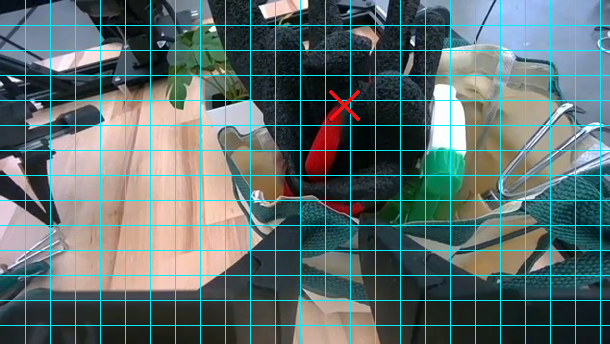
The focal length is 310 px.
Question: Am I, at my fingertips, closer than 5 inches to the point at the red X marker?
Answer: Yes

